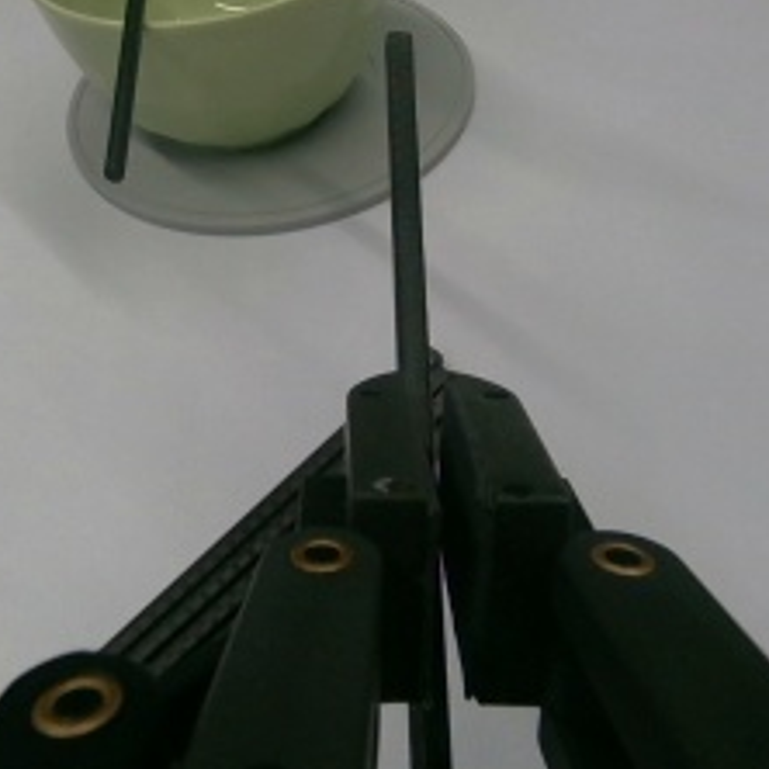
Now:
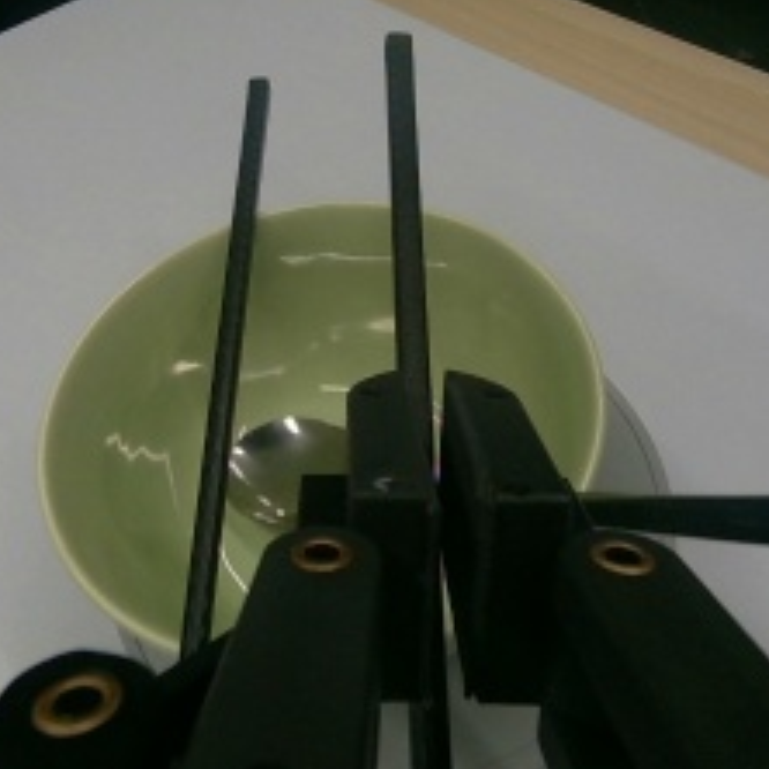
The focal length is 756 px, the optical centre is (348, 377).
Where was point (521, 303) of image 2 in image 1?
out of view
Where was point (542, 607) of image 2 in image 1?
on the gripper
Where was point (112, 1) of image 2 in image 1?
out of view
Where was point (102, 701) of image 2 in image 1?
on the gripper
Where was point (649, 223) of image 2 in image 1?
out of view
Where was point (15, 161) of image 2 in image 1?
out of view
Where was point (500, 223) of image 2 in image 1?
out of view
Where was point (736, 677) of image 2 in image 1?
on the gripper
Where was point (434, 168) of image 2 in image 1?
out of view
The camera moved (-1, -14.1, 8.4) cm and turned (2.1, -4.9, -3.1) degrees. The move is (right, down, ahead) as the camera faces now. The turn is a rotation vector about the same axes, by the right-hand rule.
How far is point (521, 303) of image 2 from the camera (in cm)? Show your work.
In image 1: out of view, so can't triangulate
Depth ≈ 18.4 cm
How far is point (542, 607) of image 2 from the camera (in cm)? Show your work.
In image 1: it moves with the camera, so can't triangulate
Depth ≈ 7.5 cm
